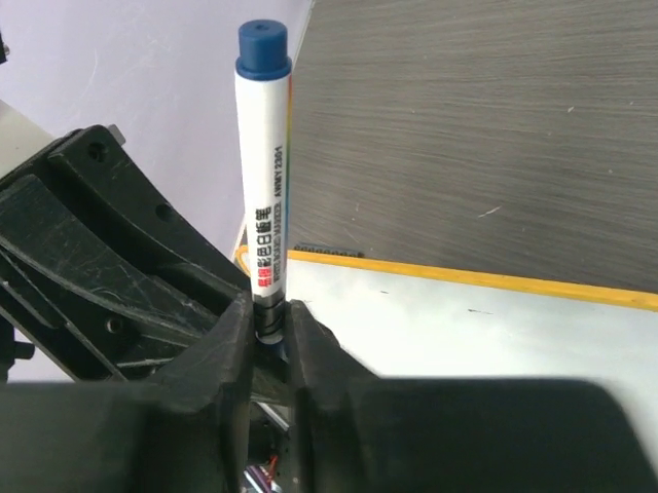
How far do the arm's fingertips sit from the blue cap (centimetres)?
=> Distance is 8.5 cm.
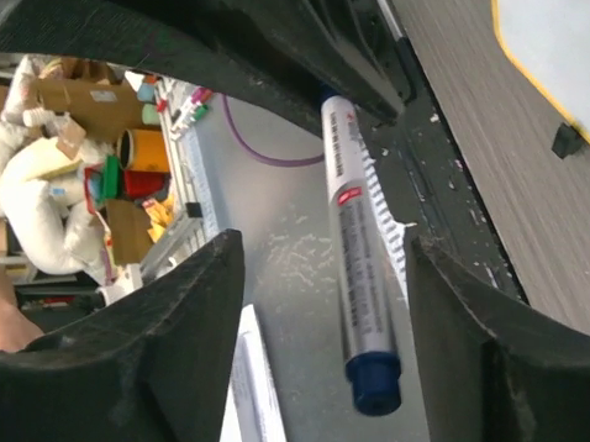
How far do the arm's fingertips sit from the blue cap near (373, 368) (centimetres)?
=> Distance is 6.0 cm.
